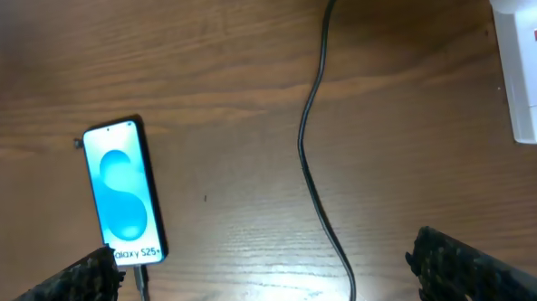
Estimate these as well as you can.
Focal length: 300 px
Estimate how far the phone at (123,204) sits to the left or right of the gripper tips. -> 143 millimeters left
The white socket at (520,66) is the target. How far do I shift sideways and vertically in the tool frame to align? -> 200 millimeters right; 42 millimeters up
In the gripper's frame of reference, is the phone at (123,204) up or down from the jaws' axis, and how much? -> 109 millimeters down
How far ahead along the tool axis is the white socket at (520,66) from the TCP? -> 157 millimeters
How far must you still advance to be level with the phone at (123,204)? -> 195 millimeters
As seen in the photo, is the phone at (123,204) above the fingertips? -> yes
